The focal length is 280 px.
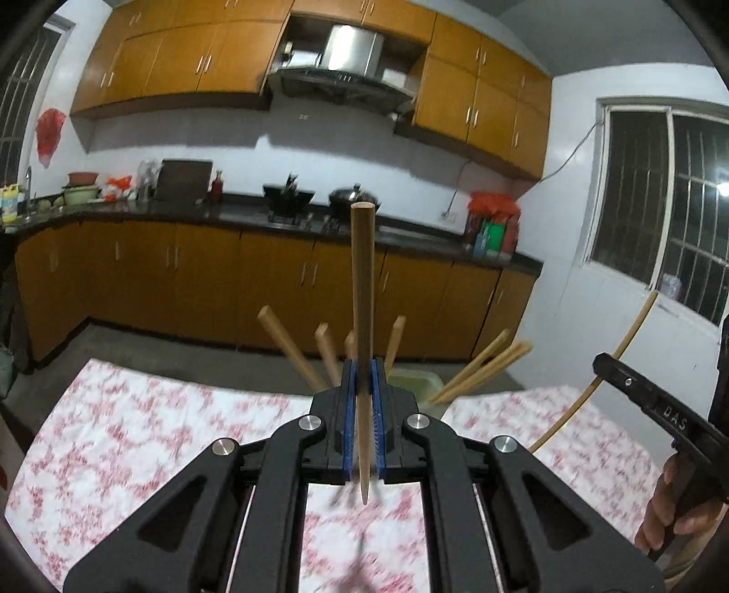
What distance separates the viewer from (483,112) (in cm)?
144.8

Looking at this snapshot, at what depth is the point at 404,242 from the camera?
5.135 ft

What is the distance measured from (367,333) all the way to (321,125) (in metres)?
1.95

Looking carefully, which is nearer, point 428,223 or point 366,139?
point 366,139

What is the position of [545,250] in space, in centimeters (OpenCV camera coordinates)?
(130.3, -32.7, 169.7)

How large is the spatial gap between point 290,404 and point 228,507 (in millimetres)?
413

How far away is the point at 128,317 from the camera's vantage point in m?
1.26

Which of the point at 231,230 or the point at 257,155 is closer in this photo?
the point at 231,230

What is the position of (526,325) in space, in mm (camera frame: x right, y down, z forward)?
(1196, 213, 1811)

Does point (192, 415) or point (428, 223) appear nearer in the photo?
point (192, 415)

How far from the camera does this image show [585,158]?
50.45 inches

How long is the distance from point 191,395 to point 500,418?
588 mm

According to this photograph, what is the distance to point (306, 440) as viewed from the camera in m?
0.07

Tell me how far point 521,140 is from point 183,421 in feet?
7.49

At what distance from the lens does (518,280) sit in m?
1.73

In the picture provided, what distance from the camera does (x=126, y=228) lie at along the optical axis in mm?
1089

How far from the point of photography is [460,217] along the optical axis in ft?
6.82
